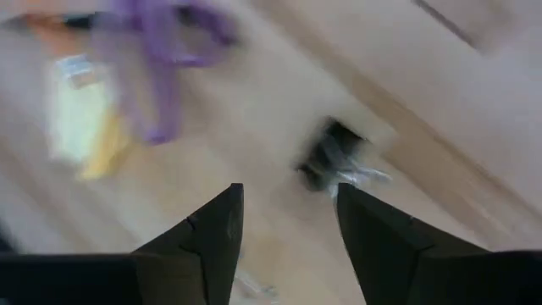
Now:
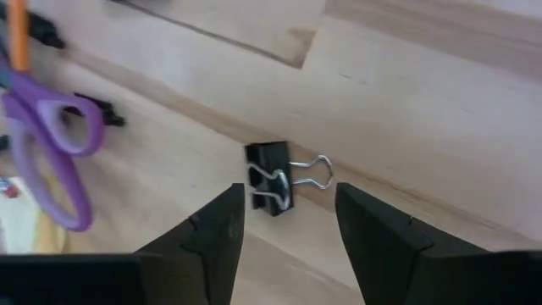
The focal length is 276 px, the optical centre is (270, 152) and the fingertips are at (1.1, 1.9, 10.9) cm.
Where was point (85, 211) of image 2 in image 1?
[167, 127]
